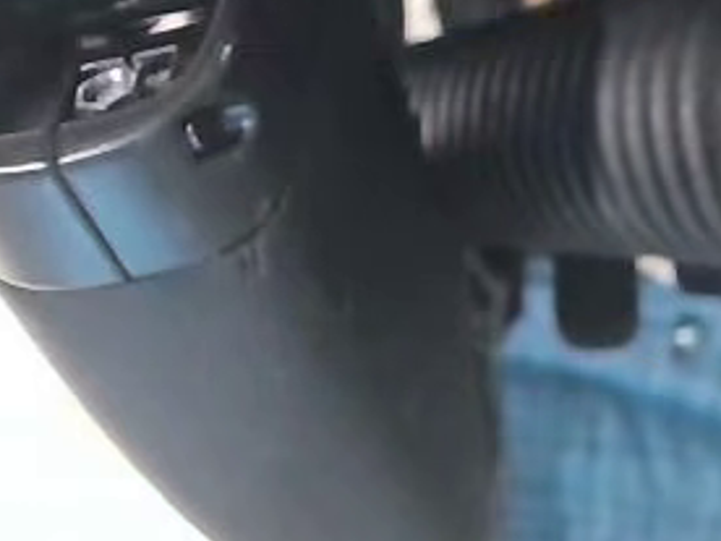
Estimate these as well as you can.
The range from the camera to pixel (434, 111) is 7.2 cm.
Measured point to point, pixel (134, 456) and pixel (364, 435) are 2.0 cm apart.
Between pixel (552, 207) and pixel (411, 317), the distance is 1.6 cm.
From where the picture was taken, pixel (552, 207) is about 6.6 cm away.
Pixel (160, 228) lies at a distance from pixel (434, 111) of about 2.8 cm.
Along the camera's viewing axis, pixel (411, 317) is 7.0 cm out.
